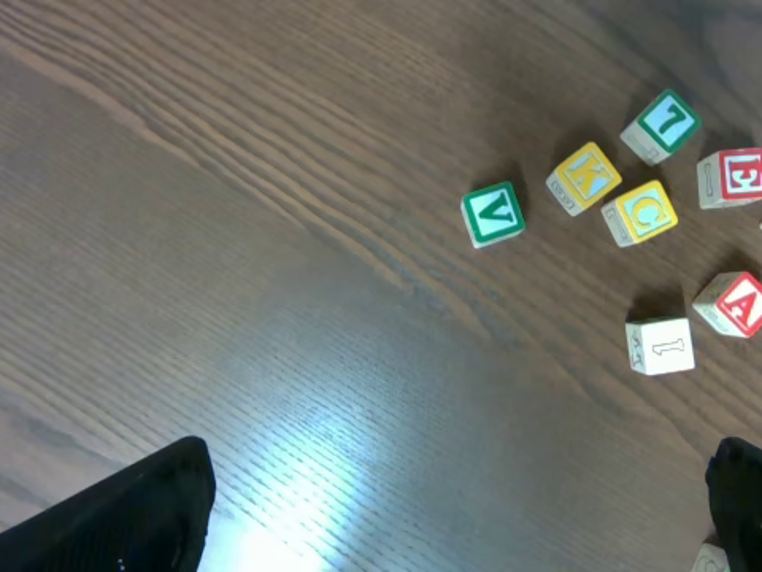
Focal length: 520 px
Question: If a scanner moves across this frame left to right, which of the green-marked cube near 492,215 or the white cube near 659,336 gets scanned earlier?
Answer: The green-marked cube.

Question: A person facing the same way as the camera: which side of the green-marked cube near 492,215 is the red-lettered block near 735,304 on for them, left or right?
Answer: Right.

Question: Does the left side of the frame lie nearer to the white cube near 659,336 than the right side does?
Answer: No.

